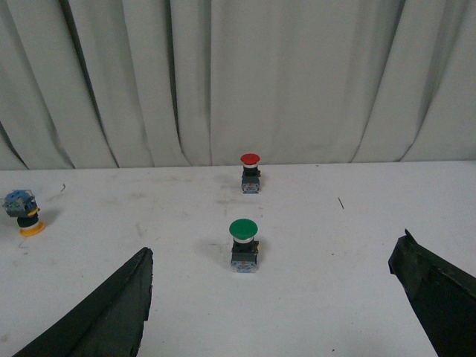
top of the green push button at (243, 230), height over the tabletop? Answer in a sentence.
Its top is 77 mm up.
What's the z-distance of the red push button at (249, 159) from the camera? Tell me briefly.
Depth: 575 mm.
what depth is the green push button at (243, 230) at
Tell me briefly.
Around 391 mm.
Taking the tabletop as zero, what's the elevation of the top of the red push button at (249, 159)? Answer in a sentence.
Its top is 75 mm up.
